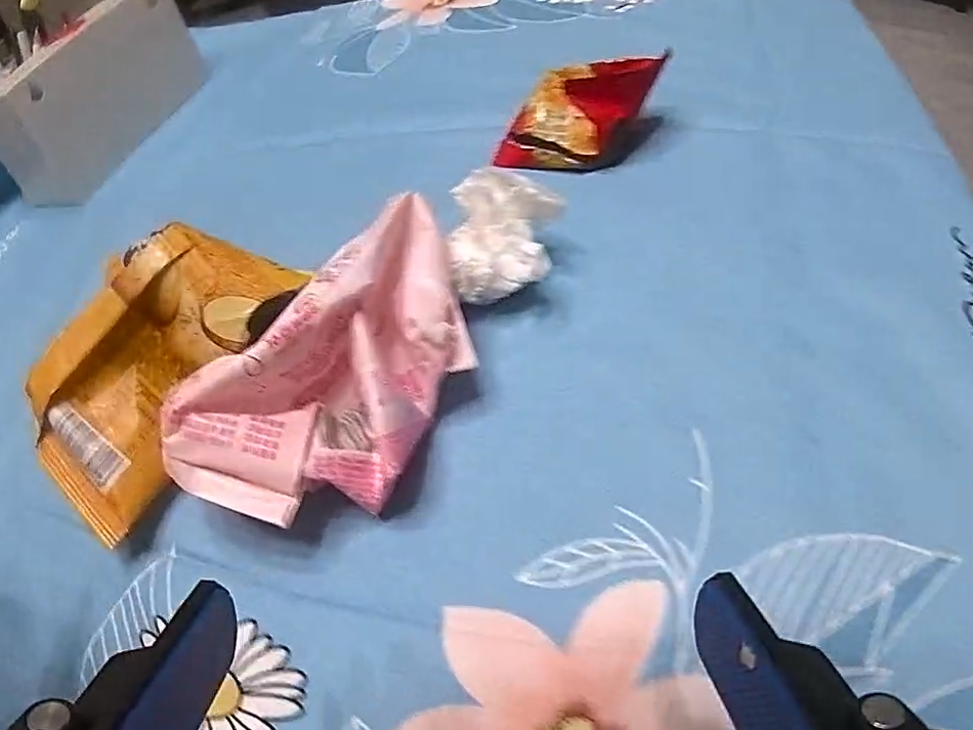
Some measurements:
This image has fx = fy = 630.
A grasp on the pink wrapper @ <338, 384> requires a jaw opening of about 62 mm.
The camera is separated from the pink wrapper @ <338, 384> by 195 mm.
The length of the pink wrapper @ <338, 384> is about 103 mm.
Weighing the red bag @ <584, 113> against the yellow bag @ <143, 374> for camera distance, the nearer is the yellow bag.
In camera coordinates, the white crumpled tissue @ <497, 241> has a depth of 228 mm.
